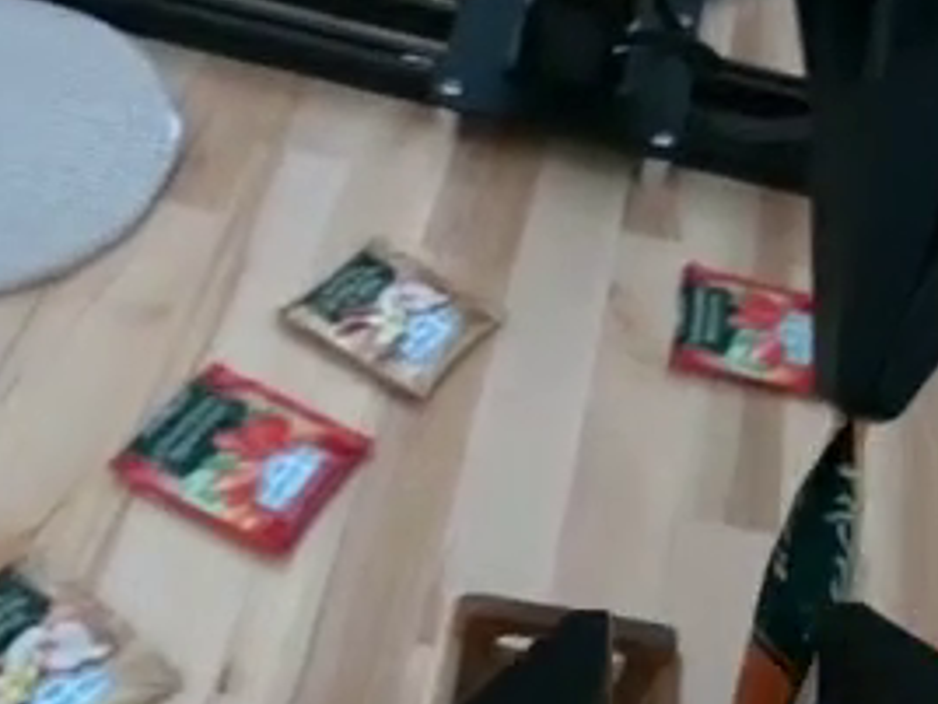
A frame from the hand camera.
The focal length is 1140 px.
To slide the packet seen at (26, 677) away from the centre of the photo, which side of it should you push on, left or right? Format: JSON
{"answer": "right"}
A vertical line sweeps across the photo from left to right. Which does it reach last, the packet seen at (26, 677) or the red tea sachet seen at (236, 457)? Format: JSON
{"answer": "the red tea sachet"}
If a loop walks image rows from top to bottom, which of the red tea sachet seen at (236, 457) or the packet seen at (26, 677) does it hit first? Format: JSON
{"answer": "the red tea sachet"}
